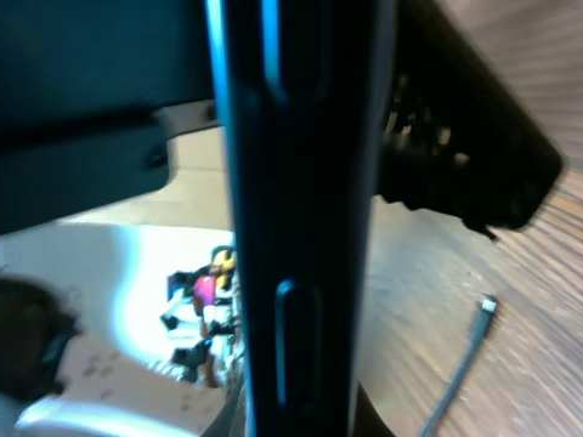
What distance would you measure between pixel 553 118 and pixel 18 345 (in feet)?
1.213

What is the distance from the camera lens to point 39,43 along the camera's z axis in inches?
2.89

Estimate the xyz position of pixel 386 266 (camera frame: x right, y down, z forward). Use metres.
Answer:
(0.091, 0.046, 0.373)

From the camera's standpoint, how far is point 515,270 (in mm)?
208

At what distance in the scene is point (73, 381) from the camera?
31.8cm

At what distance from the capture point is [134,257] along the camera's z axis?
345.2cm

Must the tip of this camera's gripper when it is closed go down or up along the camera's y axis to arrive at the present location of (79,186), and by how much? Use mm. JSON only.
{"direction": "up", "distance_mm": 42}

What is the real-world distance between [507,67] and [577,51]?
48mm

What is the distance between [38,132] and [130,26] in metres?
0.028

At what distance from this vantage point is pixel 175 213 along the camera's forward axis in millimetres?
930

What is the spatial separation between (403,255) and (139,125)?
11.24 inches

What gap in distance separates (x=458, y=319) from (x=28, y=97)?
25.8 cm

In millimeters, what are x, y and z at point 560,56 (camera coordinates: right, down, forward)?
(131, -79, 184)

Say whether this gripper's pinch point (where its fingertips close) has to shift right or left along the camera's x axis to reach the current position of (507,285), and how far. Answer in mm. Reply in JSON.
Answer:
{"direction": "right", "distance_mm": 116}

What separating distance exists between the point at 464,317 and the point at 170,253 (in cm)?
343.3

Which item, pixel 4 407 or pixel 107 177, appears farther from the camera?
pixel 4 407

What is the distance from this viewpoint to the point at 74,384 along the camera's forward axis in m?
0.319

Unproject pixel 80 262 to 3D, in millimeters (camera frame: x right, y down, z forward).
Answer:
(-1790, 377, 3430)

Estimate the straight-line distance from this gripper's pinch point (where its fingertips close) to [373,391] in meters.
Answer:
0.334

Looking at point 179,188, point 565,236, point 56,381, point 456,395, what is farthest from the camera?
point 179,188

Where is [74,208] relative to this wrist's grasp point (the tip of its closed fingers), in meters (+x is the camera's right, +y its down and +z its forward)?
(-0.054, -0.037, -0.002)

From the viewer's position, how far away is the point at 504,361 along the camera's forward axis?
0.212 metres

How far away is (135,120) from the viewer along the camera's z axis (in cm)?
9.2

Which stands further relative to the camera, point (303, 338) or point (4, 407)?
point (4, 407)

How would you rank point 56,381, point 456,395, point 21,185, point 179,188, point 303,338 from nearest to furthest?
point 303,338 < point 21,185 < point 456,395 < point 56,381 < point 179,188

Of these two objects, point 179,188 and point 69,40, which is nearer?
point 69,40

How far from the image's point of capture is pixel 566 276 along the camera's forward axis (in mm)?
176
